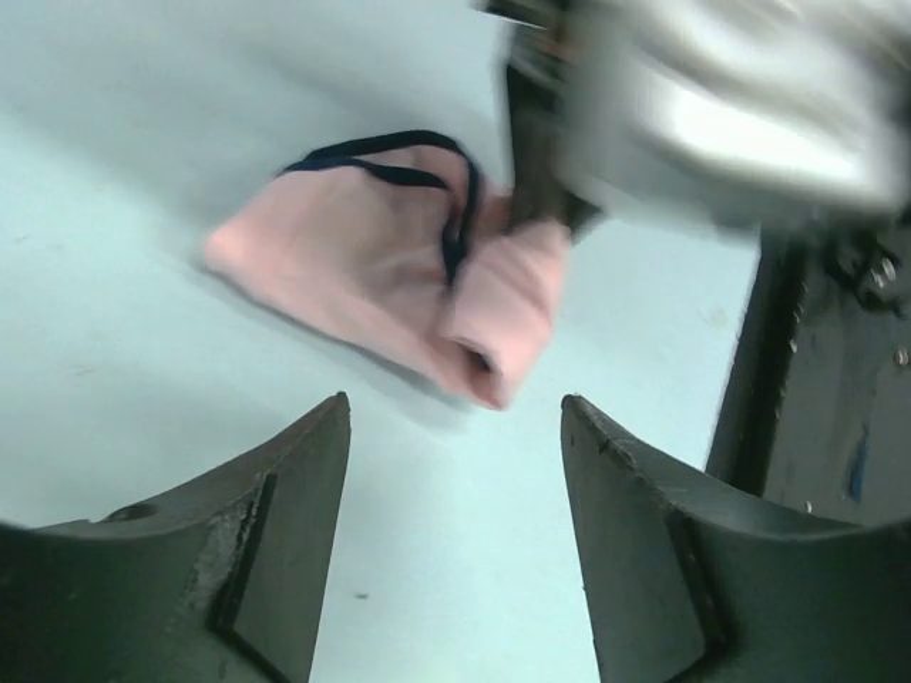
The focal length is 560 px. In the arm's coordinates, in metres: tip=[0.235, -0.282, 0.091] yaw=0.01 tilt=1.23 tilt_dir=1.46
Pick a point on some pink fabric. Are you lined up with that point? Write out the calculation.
Pink fabric: at (333, 248)
Where the gripper would land if it went straight down: (384, 454)
Offset right in the image ≈ -0.027 m
Offset up in the image ≈ 0.085 m
Image right, in the arm's axes = (cos(yaw), sin(yaw)) = (cos(0.01), sin(0.01)) = (1.000, 0.010)
Image up, in the arm's axes = (-sin(yaw), cos(yaw)) = (-0.010, 1.000)
Move = offset right × image right + offset up × image up = -0.027 × (1.000, 0.010) + 0.085 × (-0.010, 1.000) = (-0.028, 0.085) m
Goal = tip + move = (0.235, -0.282) + (-0.028, 0.085) = (0.207, -0.197) m
Length of the move = √((-0.028)² + 0.085²) = 0.089 m
Lined up (within 0.02 m)? 0.089 ≥ 0.02, so no
